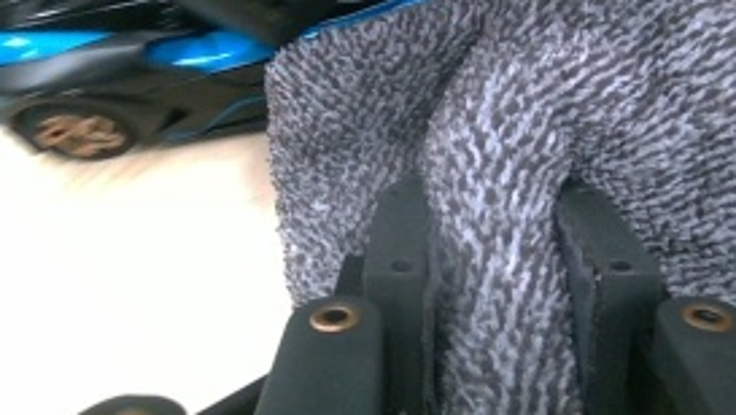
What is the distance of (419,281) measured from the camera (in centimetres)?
6.8

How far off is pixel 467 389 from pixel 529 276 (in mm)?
15

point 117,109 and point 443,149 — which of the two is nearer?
point 443,149

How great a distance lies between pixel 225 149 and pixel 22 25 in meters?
0.050

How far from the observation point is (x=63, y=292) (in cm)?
13.9

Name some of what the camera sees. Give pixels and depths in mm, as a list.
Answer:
- fuzzy grey cloth (694, 136): 75 mm

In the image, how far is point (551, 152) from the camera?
0.077 metres

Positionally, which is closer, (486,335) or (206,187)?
(486,335)

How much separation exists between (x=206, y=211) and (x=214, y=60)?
0.116 ft

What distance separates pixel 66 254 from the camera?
5.61 inches

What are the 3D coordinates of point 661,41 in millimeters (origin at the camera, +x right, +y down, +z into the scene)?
(41, -23, 78)

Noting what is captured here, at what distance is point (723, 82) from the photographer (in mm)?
73

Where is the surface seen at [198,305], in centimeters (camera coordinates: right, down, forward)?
(-3.7, 2.1, 13.3)

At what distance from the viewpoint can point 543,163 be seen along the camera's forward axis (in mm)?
76

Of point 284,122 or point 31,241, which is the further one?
point 31,241

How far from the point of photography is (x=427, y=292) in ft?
0.227

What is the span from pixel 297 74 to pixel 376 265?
0.048m

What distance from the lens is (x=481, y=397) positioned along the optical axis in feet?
0.215
